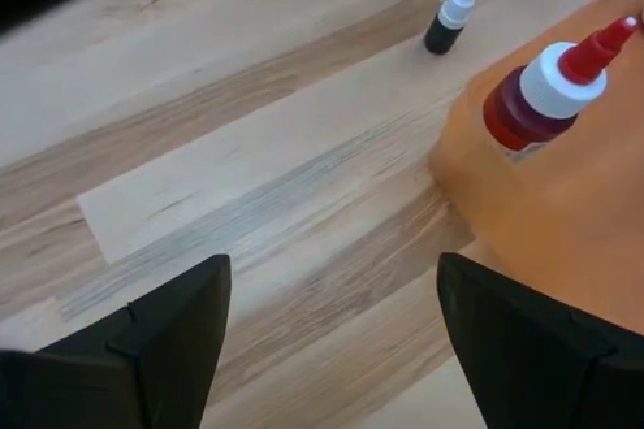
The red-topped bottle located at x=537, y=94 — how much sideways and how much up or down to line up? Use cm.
right by 9.1; up by 3.8

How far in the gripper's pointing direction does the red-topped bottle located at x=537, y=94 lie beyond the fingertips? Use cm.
8.8

